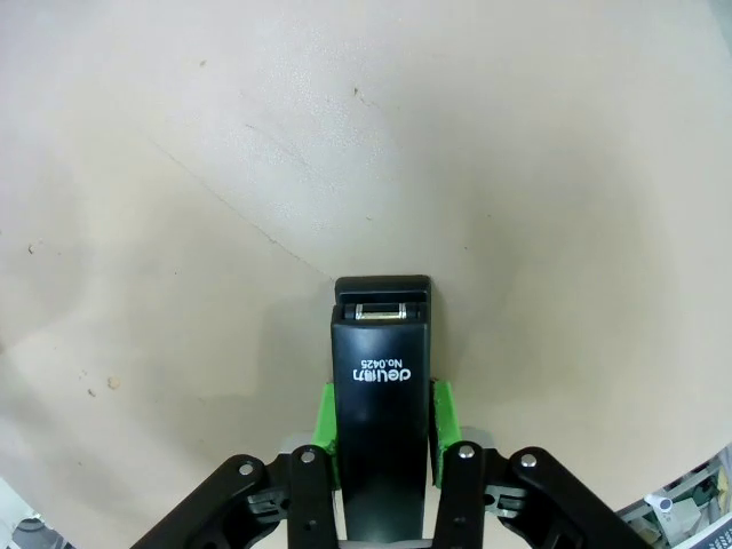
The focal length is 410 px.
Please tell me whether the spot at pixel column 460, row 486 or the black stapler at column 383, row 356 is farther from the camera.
The black stapler at column 383, row 356.

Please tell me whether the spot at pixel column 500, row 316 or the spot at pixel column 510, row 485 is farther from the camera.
The spot at pixel column 500, row 316.

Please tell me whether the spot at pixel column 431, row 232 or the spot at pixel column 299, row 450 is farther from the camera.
The spot at pixel column 431, row 232.

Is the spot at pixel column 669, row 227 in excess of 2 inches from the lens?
Yes.

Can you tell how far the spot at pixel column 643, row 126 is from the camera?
Approx. 5 inches.

